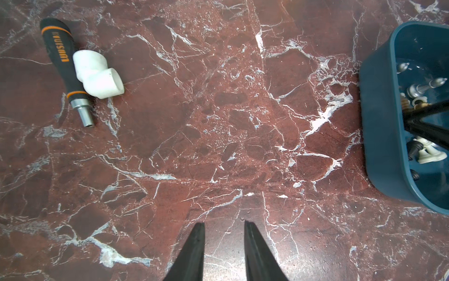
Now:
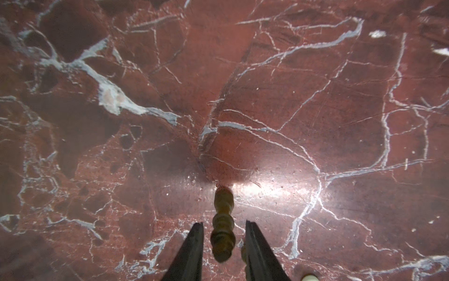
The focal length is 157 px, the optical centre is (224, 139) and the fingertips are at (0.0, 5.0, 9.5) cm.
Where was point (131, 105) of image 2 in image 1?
[121, 258]
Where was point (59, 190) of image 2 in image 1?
out of view
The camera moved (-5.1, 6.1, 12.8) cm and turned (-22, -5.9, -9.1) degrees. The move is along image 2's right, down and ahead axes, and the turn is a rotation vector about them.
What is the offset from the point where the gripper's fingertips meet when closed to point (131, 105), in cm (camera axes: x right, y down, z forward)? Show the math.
In image 1: (121, 258)
Lens distortion: small, but non-square pixels can throw off triangulation
Depth by eye ≈ 12.6 cm
Right of the camera = (x - centre x) · depth / focal length = (131 - 224) · 12.6 / 157 = -7.5 cm
Down from the camera = (y - centre y) · depth / focal length = (105 - 139) · 12.6 / 157 = -2.7 cm
From the fingertips = (right, down, depth) - fingertips = (-7.5, -2.7, 12.6) - (0.0, 5.0, 9.5) = (-7.5, -7.7, 3.1) cm
Between the fingers? no
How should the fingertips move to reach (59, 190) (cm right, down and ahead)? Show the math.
In image 1: out of view, so can't triangulate
Depth by eye ≈ 14.3 cm
Right of the camera ≈ -15.0 cm
Down from the camera ≈ 4.3 cm
From the fingertips = (right, down, depth) - fingertips = (-15.0, 4.3, 14.3) - (0.0, 5.0, 9.5) = (-15.0, -0.7, 4.8) cm
Between the fingers? no
